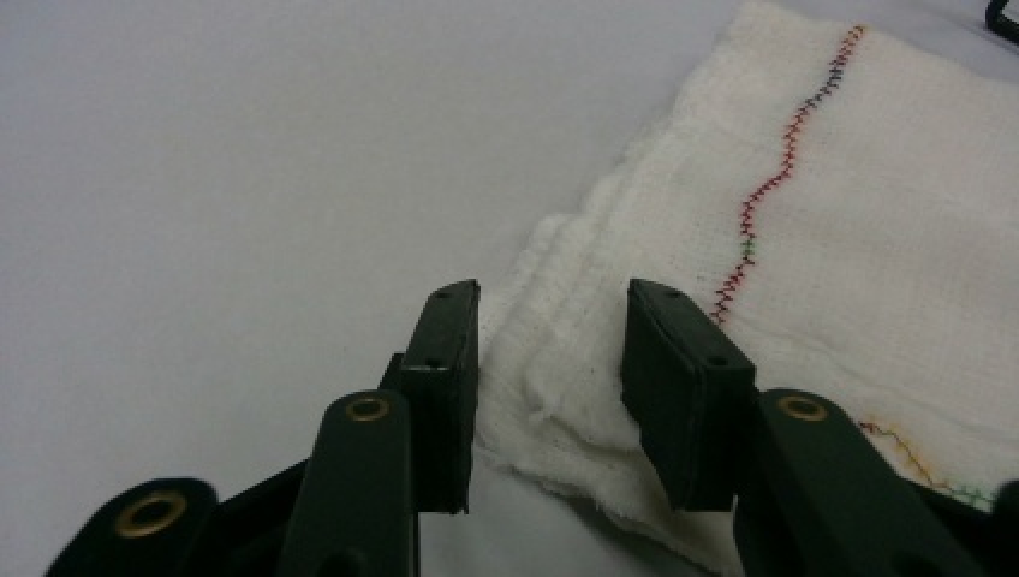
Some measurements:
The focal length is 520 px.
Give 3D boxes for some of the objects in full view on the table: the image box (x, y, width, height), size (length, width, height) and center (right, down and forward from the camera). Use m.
black plastic object: [620, 279, 137, 233]; [0.041, 0.014, 0.039]; [0.029, 0.019, 0.095] m

